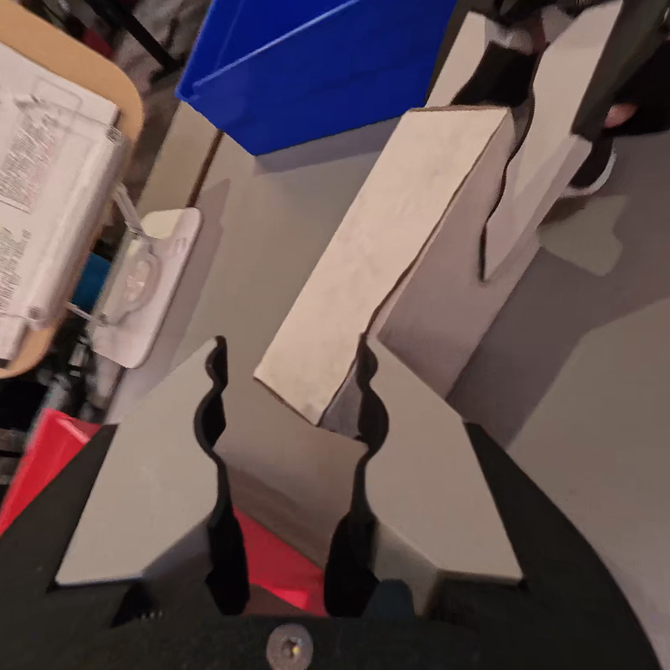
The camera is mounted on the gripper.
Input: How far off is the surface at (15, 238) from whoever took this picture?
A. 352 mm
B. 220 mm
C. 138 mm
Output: A
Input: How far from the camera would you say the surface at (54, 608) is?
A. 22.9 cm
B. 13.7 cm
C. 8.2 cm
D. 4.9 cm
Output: D
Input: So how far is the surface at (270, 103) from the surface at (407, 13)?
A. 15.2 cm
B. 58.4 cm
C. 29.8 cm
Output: A
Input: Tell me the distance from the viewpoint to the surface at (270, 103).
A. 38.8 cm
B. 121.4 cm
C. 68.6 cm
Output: A
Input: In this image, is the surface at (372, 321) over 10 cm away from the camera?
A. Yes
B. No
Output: A
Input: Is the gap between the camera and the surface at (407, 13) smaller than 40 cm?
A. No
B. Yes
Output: B
